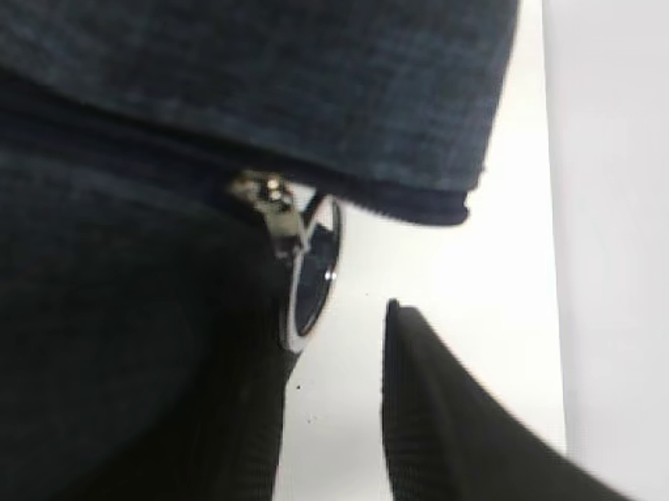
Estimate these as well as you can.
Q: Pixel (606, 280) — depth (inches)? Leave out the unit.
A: 13.4
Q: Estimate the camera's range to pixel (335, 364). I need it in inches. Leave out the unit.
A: 10.9
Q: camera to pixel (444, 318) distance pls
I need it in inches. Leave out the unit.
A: 12.4
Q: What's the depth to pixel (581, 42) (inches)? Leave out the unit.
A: 14.1
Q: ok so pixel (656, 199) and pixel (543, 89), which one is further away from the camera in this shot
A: pixel (543, 89)
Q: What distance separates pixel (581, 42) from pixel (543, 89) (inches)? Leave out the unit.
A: 1.3
